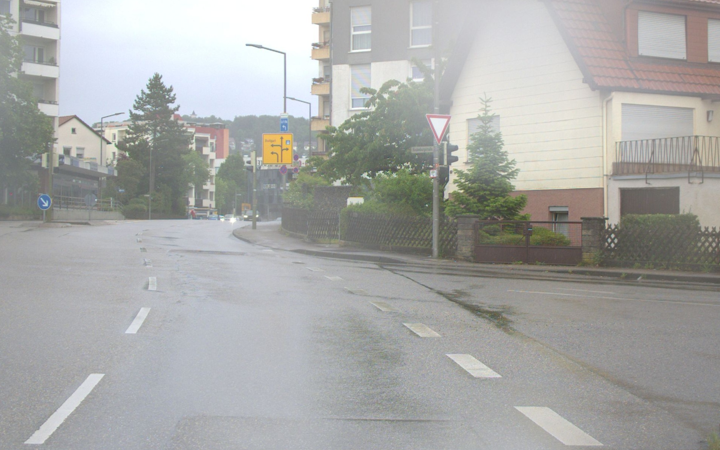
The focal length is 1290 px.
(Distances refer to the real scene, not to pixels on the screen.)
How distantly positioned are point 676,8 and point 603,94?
3.41 m

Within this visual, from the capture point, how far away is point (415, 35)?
63.1m

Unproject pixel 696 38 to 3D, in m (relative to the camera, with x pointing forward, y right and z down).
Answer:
(34.49, 8.99, -4.95)

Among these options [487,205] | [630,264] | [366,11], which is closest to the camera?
[630,264]

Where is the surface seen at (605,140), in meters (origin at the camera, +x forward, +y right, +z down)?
(32.88, 6.26, -2.15)

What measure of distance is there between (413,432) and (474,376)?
2970 mm

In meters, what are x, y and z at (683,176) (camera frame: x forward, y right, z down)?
(30.46, 7.62, -1.13)

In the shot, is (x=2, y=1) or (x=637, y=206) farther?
(x=2, y=1)

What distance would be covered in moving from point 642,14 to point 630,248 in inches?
299

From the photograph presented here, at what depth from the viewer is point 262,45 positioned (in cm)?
6253

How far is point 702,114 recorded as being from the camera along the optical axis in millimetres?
33736

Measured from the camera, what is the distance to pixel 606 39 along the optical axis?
1319 inches

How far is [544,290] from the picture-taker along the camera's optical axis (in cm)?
2114

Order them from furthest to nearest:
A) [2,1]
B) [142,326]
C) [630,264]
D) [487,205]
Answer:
[2,1]
[487,205]
[630,264]
[142,326]

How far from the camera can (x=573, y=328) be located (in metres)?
15.2

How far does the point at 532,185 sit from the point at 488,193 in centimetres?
394

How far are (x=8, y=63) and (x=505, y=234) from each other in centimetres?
4659

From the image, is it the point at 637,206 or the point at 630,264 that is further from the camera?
the point at 637,206

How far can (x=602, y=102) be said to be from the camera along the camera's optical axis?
33011 millimetres

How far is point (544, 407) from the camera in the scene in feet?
31.8

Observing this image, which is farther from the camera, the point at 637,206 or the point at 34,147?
the point at 34,147

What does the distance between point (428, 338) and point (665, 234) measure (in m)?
15.5

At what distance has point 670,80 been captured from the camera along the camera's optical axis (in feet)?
109
